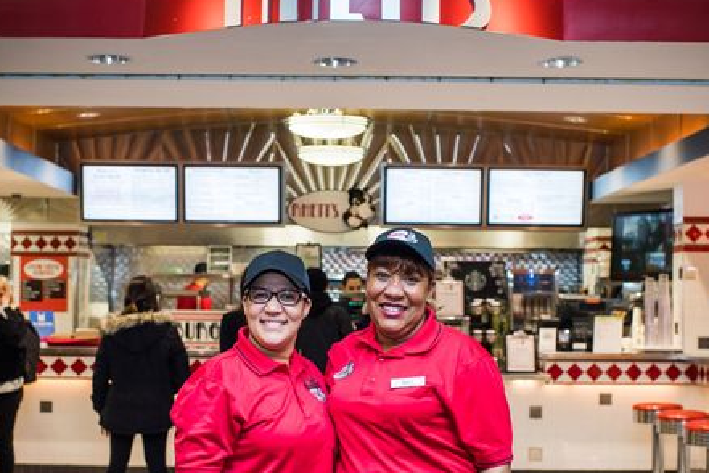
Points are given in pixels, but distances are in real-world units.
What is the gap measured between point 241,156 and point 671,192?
4236 mm

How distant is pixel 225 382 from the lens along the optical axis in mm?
2467

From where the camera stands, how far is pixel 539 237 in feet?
36.7

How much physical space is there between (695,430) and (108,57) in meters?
4.10

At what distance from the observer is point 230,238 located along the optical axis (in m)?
10.9

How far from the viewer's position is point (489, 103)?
588cm

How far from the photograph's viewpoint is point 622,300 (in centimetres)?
1053

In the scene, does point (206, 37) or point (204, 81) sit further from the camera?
point (204, 81)

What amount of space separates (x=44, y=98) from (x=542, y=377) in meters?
4.11

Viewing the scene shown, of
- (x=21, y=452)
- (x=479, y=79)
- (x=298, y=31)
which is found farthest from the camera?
(x=21, y=452)

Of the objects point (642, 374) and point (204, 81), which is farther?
point (642, 374)

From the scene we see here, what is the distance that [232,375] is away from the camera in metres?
2.49

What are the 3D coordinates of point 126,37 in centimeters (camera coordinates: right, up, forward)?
(-97, 85, 448)

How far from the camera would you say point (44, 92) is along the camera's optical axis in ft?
18.5

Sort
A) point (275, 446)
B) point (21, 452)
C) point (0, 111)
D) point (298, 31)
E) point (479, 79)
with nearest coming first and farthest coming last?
point (275, 446)
point (298, 31)
point (479, 79)
point (21, 452)
point (0, 111)

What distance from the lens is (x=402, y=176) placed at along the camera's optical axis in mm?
8779

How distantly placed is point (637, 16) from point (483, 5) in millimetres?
737

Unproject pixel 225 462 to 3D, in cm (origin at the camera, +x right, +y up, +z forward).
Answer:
(-30, -53, 246)

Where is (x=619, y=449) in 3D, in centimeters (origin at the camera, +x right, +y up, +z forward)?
(205, -165, 807)

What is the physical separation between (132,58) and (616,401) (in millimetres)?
4904

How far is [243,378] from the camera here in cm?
250

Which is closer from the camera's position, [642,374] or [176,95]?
[176,95]

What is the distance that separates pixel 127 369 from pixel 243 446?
3.54 metres
